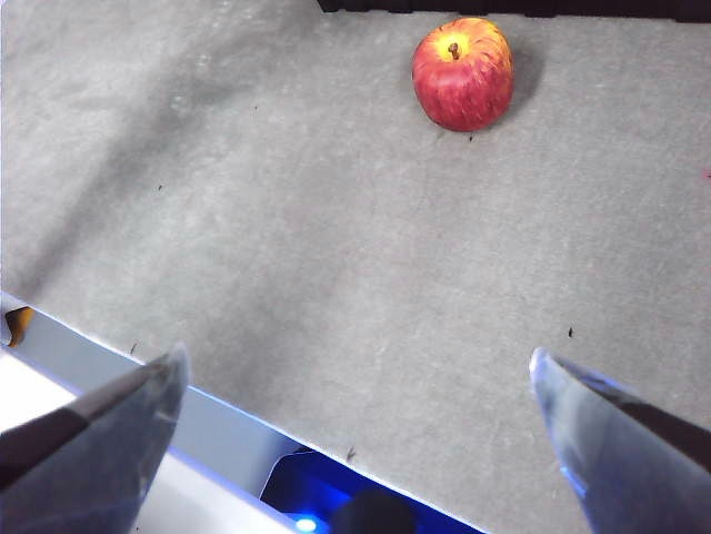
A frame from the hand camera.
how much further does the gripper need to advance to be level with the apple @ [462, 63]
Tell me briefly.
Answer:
0.247 metres in the pointing direction.
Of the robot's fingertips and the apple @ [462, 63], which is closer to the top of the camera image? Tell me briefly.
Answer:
The apple @ [462, 63] is nearer the top of the camera image than the robot's fingertips.
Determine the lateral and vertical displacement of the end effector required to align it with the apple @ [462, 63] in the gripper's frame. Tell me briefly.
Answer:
Roughly 0.066 metres to the right and 0.076 metres up.
